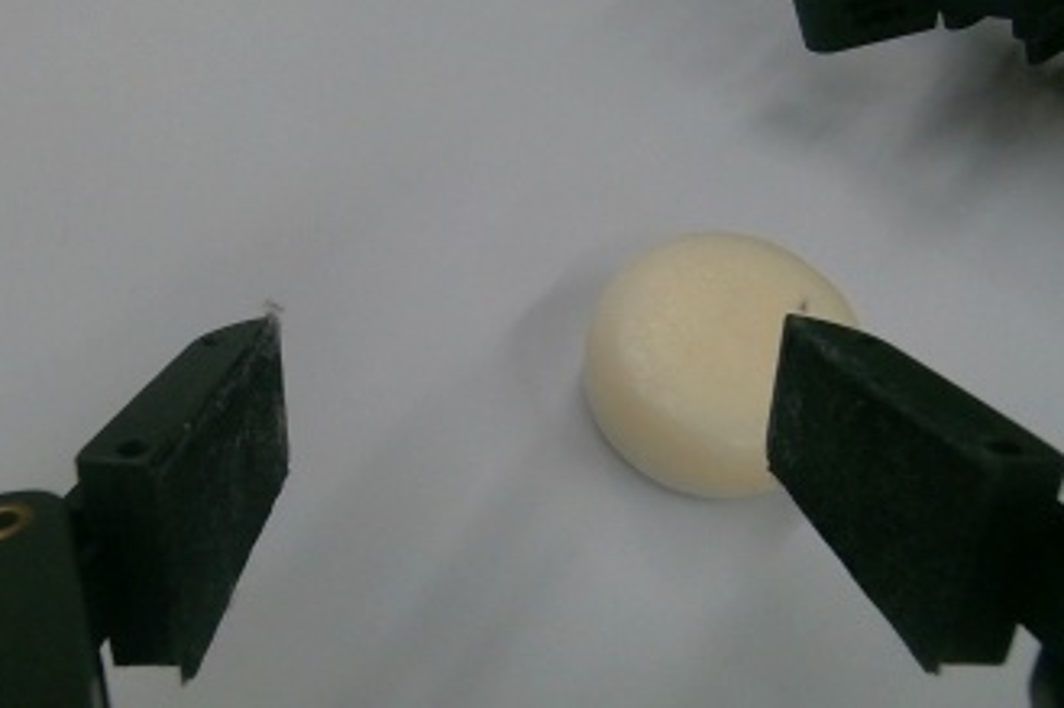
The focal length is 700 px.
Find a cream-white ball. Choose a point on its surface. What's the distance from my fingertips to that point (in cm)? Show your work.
Where the fingertips would meet: at (516, 367), depth ≈ 11.4 cm
Cream-white ball: at (680, 347), depth ≈ 16.2 cm
Ahead = object depth − fingertip depth = 16.2 − 11.4 = 4.8 cm
Right of the fingertips ≈ 4.2 cm
Down from the fingertips ≈ -0.1 cm
Total distance = √(ahead² + right² + down²) = √(4.8² + 4.2² + (-0.1)²) = 6.4 cm
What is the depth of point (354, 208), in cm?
23.2
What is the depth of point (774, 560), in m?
0.170
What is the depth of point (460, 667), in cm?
15.8
